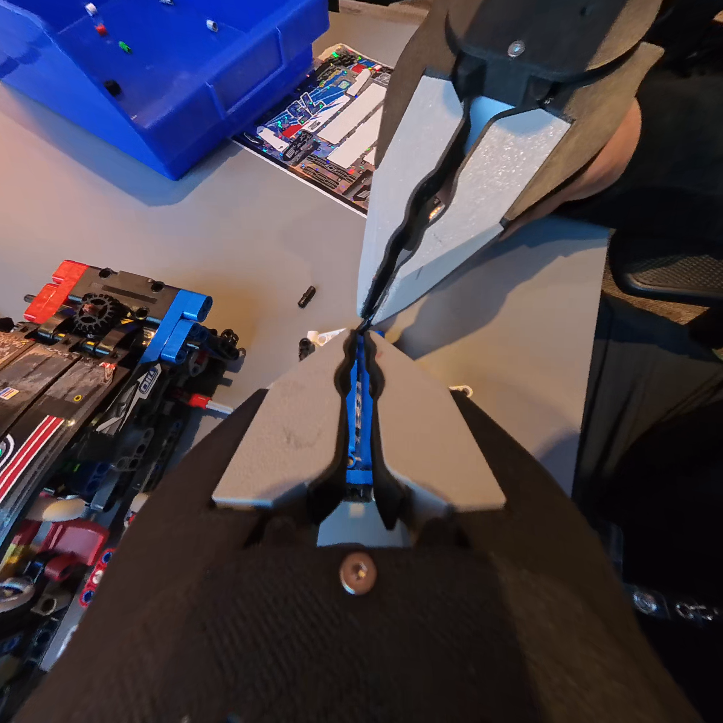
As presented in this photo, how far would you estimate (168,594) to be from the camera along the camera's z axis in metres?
0.047

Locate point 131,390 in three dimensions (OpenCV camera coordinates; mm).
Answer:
(-100, 13, 131)

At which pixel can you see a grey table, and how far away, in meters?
[164,234], 0.233 meters

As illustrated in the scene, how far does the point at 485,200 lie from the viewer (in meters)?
0.119

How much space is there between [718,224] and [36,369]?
396mm

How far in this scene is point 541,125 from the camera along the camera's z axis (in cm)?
11.3

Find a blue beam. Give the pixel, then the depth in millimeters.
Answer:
[358, 411], 177 millimeters

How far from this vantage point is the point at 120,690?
0.127 feet

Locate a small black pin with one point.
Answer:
(365,325)

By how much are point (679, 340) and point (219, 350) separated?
39.8 cm

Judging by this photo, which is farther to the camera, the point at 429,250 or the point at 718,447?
the point at 718,447

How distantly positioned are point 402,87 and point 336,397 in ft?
0.442

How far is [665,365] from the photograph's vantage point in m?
0.277

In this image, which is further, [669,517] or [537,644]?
[669,517]

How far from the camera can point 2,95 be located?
29.4 centimetres

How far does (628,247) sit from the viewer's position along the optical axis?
246mm

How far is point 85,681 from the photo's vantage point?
0.131ft

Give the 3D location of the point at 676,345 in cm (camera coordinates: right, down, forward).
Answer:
(29.5, -1.5, 28.4)

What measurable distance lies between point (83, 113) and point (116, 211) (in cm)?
7.5
